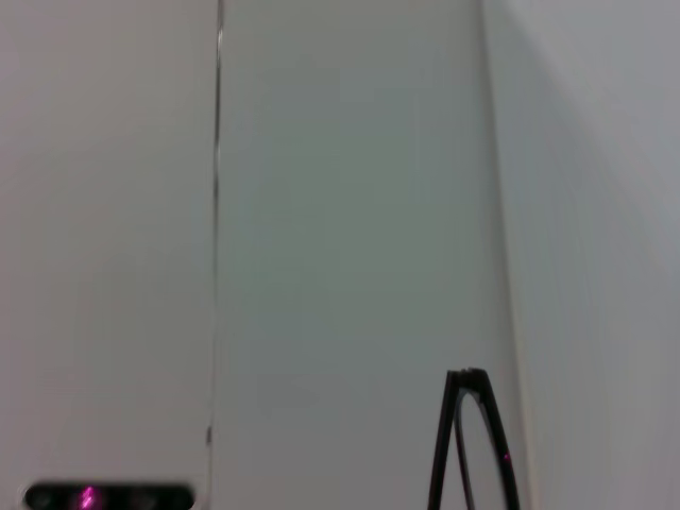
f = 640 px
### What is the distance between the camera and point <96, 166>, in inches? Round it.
25 in

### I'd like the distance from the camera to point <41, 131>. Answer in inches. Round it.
24 in

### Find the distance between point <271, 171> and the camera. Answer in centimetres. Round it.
67 cm

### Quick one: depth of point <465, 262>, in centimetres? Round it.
69 cm

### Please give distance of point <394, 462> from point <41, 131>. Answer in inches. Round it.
18 in

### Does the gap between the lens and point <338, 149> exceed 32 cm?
yes

